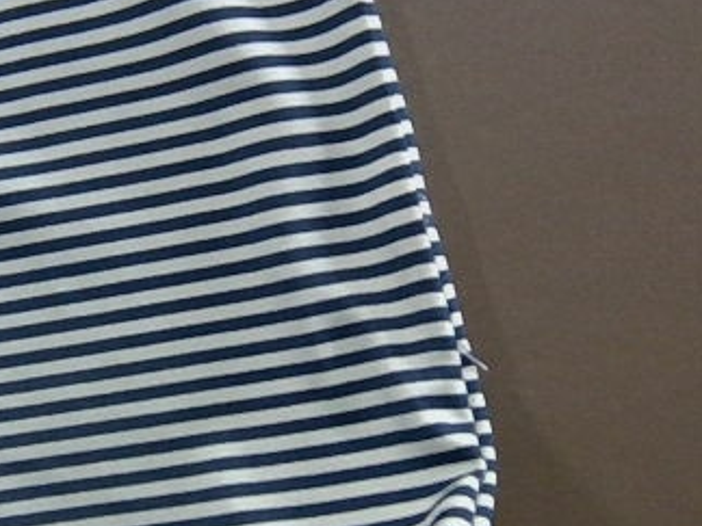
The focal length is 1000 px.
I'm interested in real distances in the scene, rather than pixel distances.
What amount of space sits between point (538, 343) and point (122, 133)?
108 mm

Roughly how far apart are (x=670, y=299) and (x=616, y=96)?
46 mm

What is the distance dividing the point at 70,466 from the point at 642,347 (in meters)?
0.132

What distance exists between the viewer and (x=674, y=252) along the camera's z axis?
223 millimetres

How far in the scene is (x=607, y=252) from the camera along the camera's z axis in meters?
0.224

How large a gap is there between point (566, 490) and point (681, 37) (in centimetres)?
10.2

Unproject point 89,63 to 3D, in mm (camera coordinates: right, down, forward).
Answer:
(-62, -47, 239)

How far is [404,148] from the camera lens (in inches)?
8.96

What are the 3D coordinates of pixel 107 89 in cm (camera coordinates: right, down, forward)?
(-5.8, -4.1, 23.8)

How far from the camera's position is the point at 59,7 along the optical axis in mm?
241

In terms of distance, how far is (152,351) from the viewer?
9.03 inches

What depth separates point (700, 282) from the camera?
22.2cm

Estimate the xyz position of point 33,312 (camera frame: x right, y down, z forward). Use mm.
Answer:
(-75, 12, 233)

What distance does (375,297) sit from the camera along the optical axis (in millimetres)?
226

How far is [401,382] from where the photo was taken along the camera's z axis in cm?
22.2

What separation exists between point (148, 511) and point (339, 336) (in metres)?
0.060

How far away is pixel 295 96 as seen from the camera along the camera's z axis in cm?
23.3

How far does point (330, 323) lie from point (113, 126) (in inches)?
2.76
